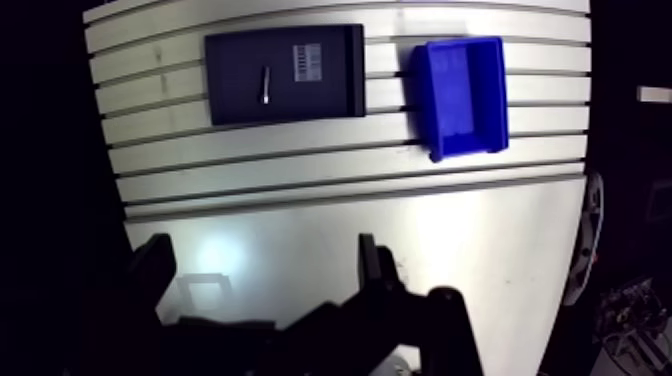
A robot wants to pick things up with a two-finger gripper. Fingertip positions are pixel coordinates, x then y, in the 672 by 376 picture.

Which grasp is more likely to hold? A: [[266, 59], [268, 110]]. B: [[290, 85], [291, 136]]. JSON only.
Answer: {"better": "A", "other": "misses"}

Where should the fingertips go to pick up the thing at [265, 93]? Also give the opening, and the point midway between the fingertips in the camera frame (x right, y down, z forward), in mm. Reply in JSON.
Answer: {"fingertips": [[252, 84], [277, 85]], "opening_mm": 35, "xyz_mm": [-91, -155, 502]}

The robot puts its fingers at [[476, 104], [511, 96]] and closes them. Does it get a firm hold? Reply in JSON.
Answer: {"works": true}

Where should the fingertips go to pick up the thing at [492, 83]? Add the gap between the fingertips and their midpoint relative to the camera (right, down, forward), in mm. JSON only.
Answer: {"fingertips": [[476, 97], [512, 97]], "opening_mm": 56, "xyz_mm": [222, -138, 478]}

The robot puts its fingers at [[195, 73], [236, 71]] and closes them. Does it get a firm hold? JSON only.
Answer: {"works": true}

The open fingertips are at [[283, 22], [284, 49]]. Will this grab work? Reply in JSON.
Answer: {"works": true}

